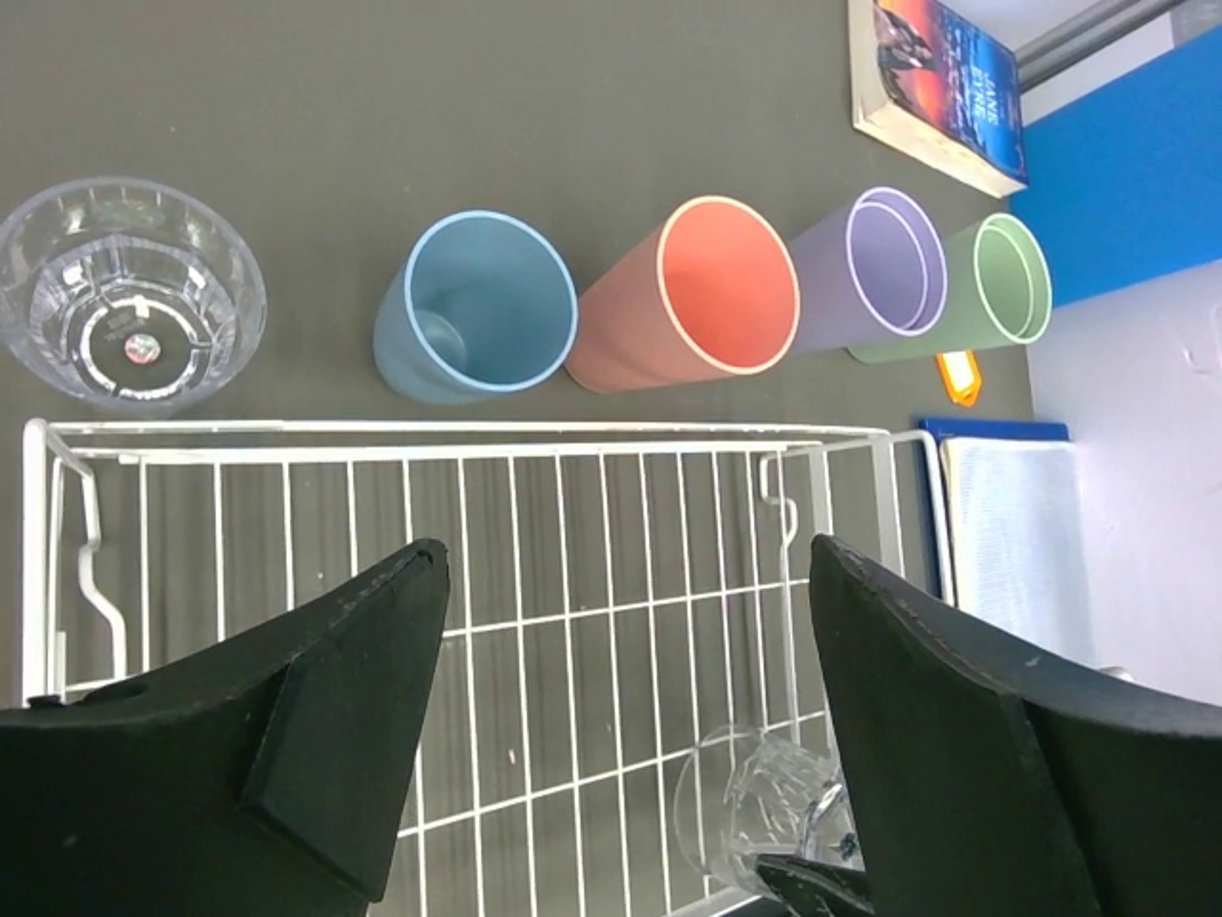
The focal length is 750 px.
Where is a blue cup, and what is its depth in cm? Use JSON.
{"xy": [478, 319], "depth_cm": 39.0}
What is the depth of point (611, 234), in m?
0.476
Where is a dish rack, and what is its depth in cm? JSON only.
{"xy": [631, 606], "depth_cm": 44.8}
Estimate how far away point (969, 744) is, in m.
0.077
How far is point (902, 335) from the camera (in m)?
0.423
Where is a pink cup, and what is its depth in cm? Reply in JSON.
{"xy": [697, 304], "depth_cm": 42.2}
